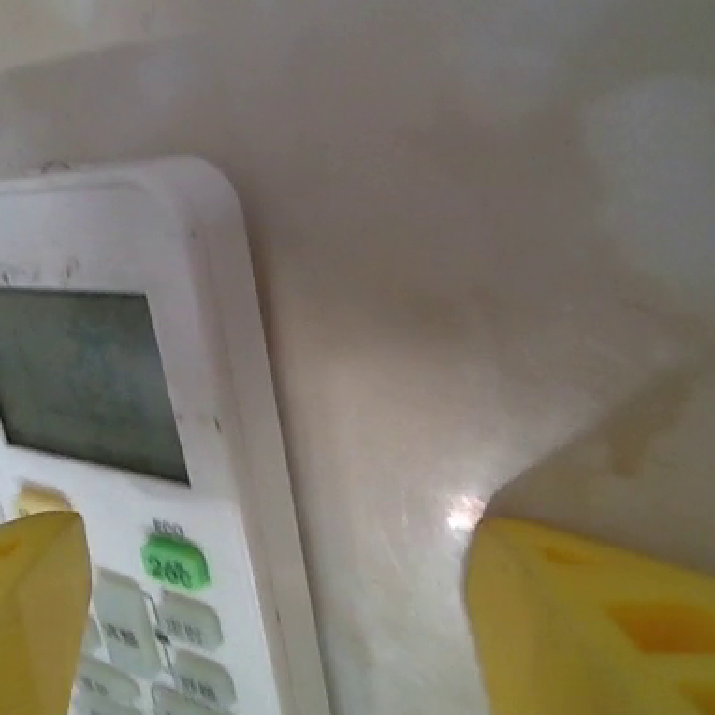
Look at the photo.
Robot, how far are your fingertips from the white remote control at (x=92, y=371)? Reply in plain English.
Distance from the fingertips to the white remote control: 1.3 inches.

